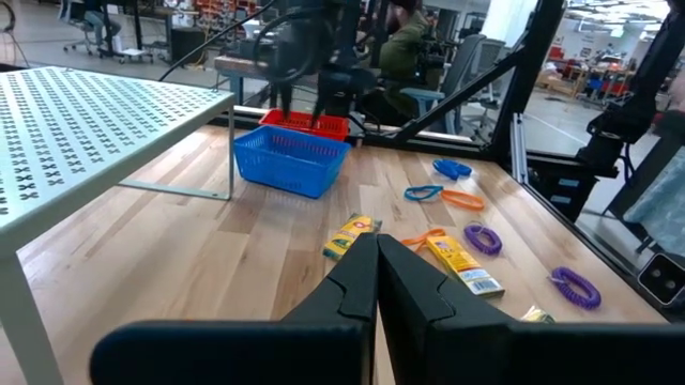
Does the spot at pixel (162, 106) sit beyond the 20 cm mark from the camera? yes
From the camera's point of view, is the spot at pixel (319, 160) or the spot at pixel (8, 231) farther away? spot at pixel (319, 160)
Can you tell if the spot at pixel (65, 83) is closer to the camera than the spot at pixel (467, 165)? yes
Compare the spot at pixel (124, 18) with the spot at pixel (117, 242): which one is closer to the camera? spot at pixel (117, 242)
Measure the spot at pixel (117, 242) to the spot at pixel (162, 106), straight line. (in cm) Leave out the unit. 17.2
